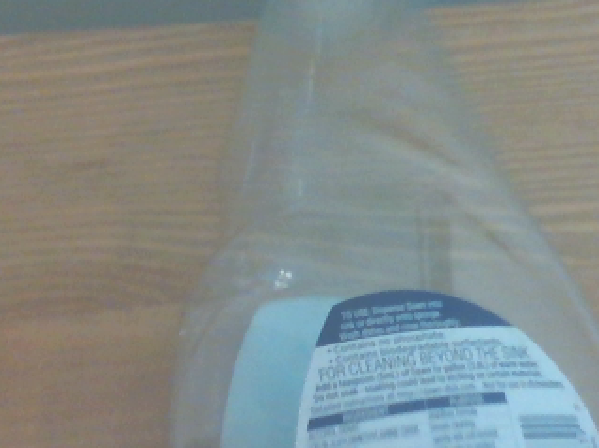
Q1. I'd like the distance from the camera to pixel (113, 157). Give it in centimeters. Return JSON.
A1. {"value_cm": 31.7}

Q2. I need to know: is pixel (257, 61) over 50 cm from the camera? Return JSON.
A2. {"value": false}

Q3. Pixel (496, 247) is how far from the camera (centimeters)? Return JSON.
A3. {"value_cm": 30.5}

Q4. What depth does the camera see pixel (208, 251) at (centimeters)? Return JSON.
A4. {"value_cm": 30.7}

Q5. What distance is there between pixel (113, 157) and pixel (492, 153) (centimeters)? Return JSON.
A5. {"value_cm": 10.6}

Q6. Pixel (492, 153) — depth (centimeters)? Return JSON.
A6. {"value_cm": 32.4}

